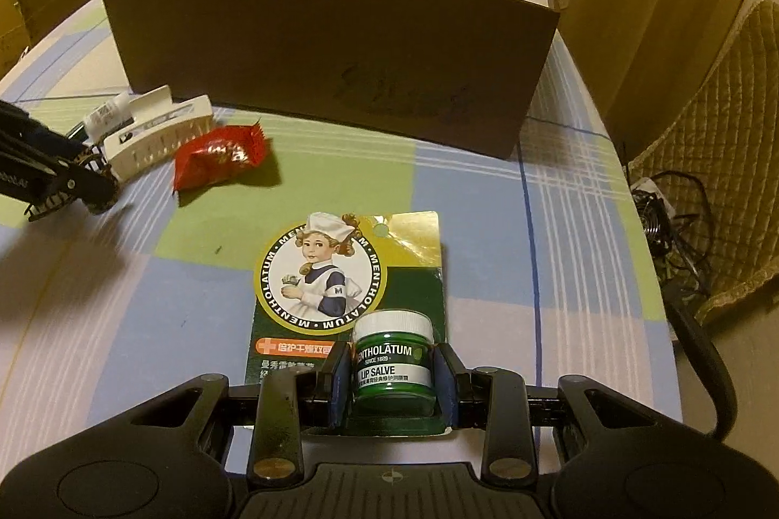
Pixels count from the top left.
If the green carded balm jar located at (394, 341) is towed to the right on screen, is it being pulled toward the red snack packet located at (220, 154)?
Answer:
No.
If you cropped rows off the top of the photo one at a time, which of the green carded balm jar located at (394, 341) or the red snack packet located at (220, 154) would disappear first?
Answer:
The red snack packet.
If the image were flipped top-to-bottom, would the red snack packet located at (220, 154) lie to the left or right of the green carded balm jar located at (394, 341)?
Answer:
Left.
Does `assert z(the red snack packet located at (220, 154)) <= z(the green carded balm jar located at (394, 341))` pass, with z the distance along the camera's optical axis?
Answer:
No.
